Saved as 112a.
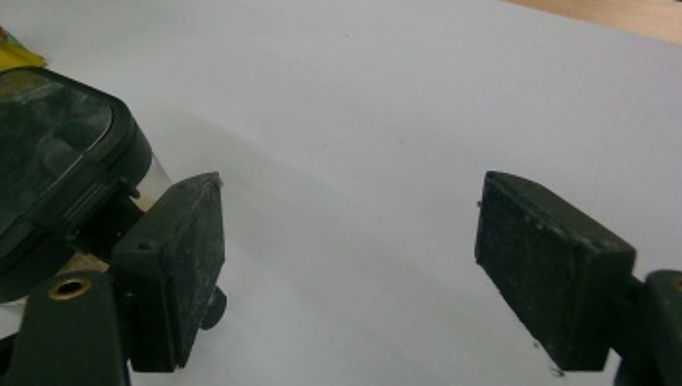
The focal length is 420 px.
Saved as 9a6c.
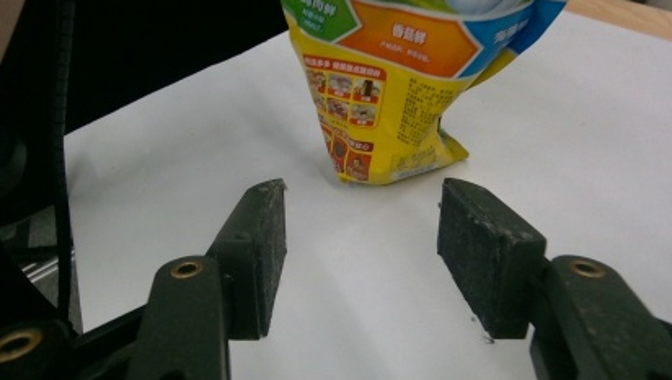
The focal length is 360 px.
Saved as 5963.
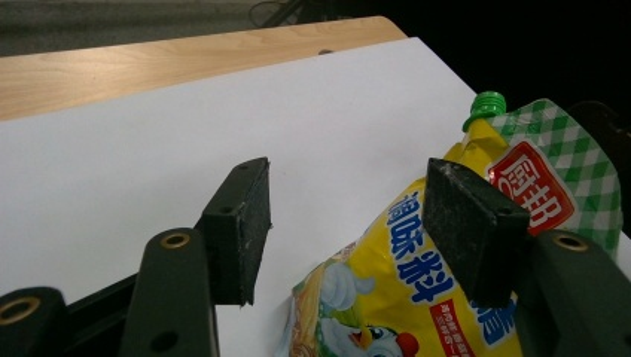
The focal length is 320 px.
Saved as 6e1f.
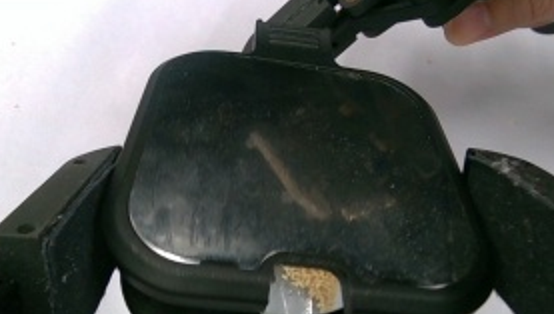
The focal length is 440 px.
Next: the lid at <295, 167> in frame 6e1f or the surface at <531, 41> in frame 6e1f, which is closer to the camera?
Should be the lid at <295, 167> in frame 6e1f.
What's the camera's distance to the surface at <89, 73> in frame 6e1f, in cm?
It's roughly 21.9 centimetres from the lens.
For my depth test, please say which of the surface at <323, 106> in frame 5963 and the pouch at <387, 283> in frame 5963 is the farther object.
I think the surface at <323, 106> in frame 5963.
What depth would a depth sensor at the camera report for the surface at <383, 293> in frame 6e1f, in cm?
I'd estimate 7.5 centimetres.
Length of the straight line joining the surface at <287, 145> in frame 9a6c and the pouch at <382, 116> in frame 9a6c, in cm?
Just about 12.2 centimetres.
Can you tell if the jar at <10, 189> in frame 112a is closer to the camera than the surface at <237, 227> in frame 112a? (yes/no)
yes
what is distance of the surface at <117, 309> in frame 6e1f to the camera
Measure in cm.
It's 16.2 centimetres away.
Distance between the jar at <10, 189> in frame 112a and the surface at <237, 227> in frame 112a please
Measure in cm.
My estimate is 10.2 centimetres.
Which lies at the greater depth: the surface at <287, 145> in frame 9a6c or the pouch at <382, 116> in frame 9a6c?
It's the surface at <287, 145> in frame 9a6c.
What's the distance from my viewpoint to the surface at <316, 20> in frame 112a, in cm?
I'd estimate 30.5 centimetres.
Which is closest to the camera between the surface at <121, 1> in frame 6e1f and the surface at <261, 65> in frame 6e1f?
The surface at <261, 65> in frame 6e1f is in front.
